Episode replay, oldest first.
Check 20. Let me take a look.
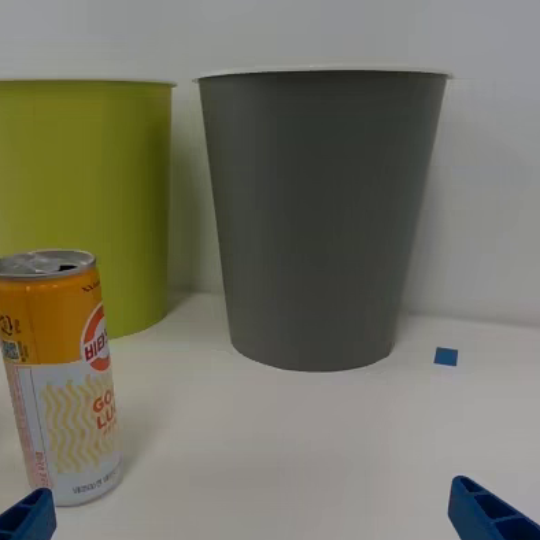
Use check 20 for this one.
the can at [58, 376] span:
14cm
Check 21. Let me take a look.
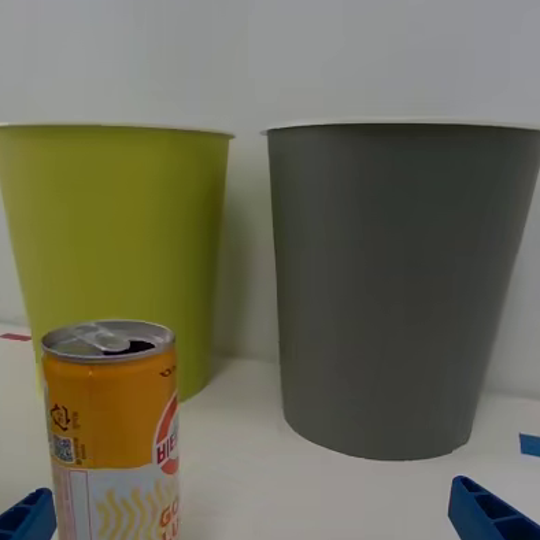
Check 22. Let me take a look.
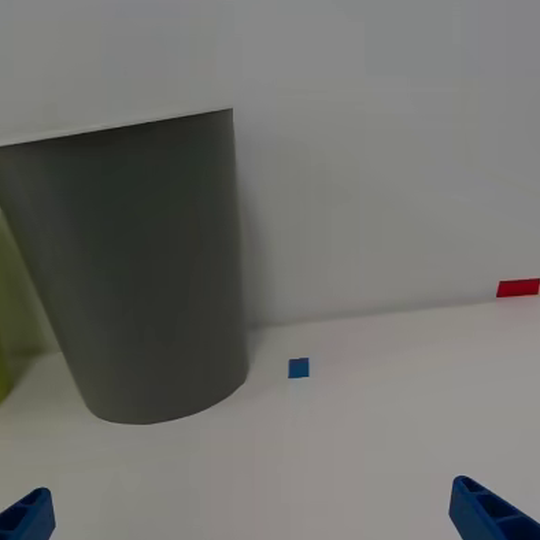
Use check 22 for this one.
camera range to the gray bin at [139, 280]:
39cm
